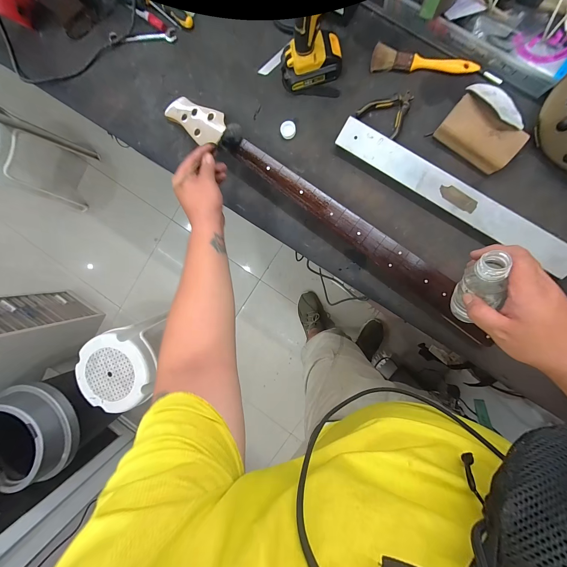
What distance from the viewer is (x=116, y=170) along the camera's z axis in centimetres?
129.7

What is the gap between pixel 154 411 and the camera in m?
0.26

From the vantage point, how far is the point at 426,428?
302 millimetres

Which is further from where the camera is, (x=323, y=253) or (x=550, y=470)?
(x=323, y=253)

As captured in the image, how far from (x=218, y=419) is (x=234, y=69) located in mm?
661

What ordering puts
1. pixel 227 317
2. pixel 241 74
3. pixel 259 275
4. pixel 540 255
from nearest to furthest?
pixel 227 317
pixel 540 255
pixel 241 74
pixel 259 275

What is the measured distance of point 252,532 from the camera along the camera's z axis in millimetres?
173

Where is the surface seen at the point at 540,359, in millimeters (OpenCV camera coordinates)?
(276, 82, 265)

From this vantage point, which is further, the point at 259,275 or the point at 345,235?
the point at 259,275

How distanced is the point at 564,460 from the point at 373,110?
56.1 cm

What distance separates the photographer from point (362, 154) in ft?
1.56

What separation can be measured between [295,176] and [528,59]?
1.402ft

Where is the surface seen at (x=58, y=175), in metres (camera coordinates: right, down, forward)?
(-1.343, -0.644, 1.472)

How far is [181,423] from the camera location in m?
0.24

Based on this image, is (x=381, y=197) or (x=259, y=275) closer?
(x=381, y=197)

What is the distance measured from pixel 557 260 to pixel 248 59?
71.1 cm

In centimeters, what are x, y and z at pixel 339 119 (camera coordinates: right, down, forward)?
(11.3, -33.3, 50.2)

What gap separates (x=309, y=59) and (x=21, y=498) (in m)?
1.71

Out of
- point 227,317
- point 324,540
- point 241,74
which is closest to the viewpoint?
point 324,540

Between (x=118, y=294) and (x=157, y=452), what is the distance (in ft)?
5.21

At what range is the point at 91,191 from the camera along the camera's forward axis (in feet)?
4.49

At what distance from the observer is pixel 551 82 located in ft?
1.36

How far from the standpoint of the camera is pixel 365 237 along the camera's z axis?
47.3 centimetres
